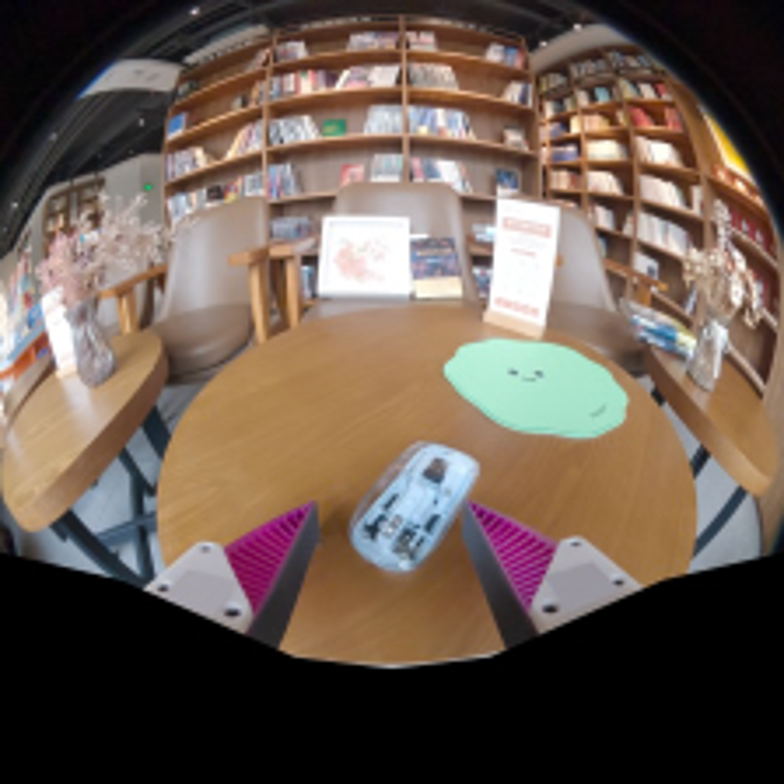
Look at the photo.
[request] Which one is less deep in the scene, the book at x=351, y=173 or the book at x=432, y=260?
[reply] the book at x=432, y=260
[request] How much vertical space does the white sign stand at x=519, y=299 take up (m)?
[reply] ~0.209 metres
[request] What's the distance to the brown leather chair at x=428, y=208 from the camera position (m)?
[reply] ~0.949 metres
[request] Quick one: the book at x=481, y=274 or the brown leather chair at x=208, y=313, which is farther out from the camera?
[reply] the book
